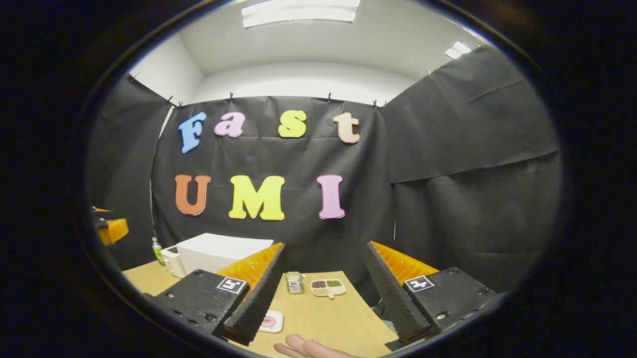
Which has the larger depth value, point column 317, row 151 or point column 365, row 100? Answer: point column 365, row 100
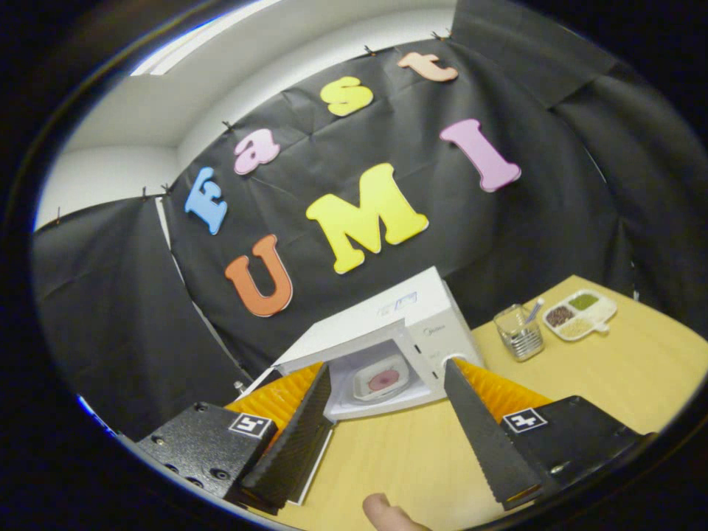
Which has the larger depth value, point column 437, row 96 or point column 316, row 355? Answer: point column 437, row 96
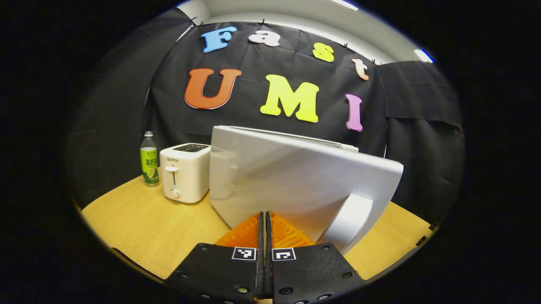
Which has the larger depth value, point column 362, row 136 or point column 354, row 229? Answer: point column 362, row 136
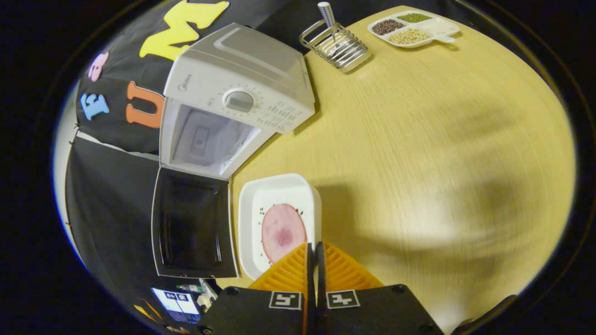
Which has the larger depth value, point column 186, row 262 or point column 255, row 266? Answer: point column 186, row 262
